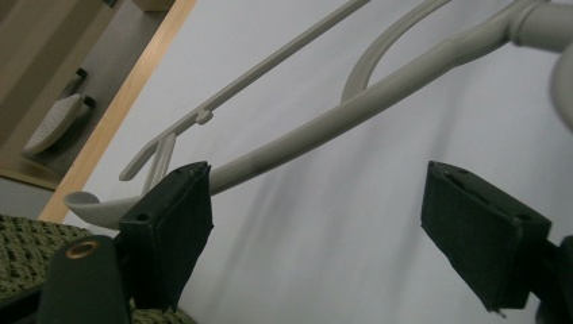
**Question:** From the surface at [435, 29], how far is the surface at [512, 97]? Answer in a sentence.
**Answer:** They're about 88 millimetres apart.

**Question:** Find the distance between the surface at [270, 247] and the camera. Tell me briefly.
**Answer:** Around 230 millimetres.

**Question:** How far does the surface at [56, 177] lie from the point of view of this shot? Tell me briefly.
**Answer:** Looks like 1379 millimetres.

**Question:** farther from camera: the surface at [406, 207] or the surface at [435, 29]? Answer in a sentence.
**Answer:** The farther one is the surface at [435, 29].

